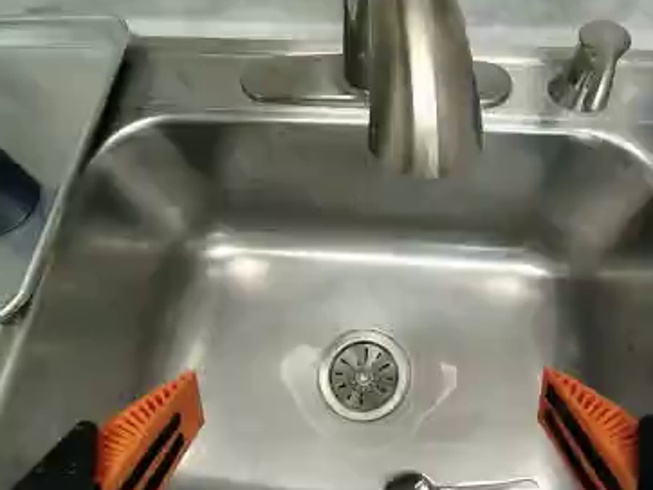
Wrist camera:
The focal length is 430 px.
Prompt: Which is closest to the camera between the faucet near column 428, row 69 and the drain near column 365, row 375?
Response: The faucet.

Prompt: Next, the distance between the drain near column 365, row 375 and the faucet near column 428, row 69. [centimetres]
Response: 43.5 cm.

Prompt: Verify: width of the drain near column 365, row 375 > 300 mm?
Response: No.

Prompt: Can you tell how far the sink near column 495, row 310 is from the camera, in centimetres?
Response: 55.6 cm.

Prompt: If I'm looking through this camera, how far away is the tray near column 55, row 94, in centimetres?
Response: 43.8 cm.

